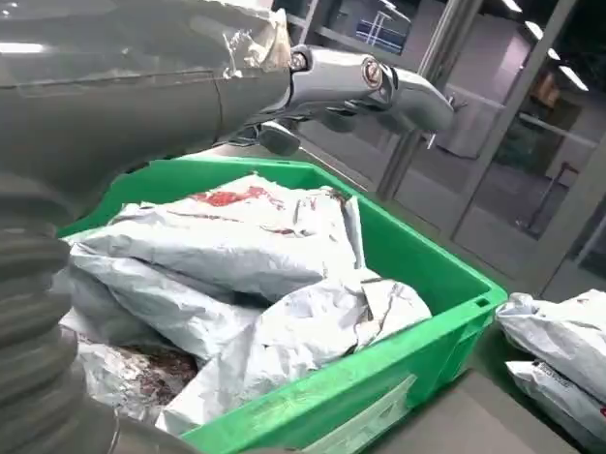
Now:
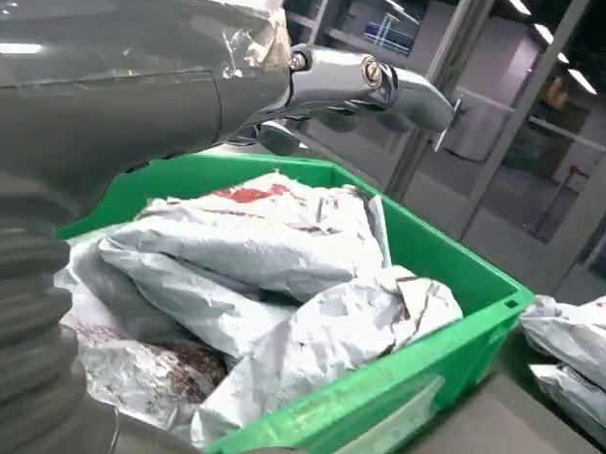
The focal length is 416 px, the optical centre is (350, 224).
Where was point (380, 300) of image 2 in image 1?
[346, 301]
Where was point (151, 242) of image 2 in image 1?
[123, 247]
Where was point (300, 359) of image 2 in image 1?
[263, 360]
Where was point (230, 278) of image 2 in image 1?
[203, 281]
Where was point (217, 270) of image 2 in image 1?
[189, 274]
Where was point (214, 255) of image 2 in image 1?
[186, 258]
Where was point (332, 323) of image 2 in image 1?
[297, 325]
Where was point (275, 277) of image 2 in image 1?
[246, 279]
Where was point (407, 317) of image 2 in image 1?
[370, 318]
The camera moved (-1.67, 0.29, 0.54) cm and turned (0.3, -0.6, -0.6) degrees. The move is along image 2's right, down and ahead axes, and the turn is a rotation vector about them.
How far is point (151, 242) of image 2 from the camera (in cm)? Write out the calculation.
In image 1: (123, 247)
Lens distortion: small
With the camera's turn undone = (123, 247) rotated by (-0.3, 0.6, 0.6) degrees = (128, 247)
Parallax in x = 128 − 151 = -23 px
Pixels from centre = 128 − 350 = -222 px
Depth = (focal length × move right − pixels from centre × move ahead) ÷ parallax = (416 × (-1.67) − (-222) × 0.54) ÷ (-23) = (-694.72 − (-119.88)) ÷ (-23) = -574.84 ÷ (-23) = 25.0 cm
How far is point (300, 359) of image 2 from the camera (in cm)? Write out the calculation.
In image 1: (263, 360)
Lens distortion: small
With the camera's turn undone = (263, 360) rotated by (-0.3, 0.6, 0.6) degrees = (266, 361)
Parallax in x = 266 − 300 = -34 px
Pixels from centre = 266 − 350 = -84 px
Depth = (focal length × move right − pixels from centre × move ahead) ÷ parallax = (416 × (-1.67) − (-84) × 0.54) ÷ (-34) = (-694.72 − (-45.36)) ÷ (-34) = -649.36 ÷ (-34) = 19.1 cm
